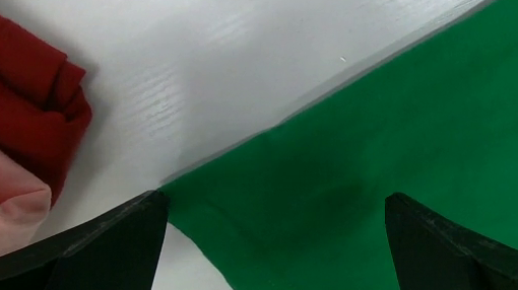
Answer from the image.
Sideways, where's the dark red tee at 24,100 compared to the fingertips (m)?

Left by 0.085 metres.

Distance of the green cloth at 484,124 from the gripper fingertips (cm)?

8.9 centimetres.

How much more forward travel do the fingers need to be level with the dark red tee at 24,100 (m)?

0.018 metres.

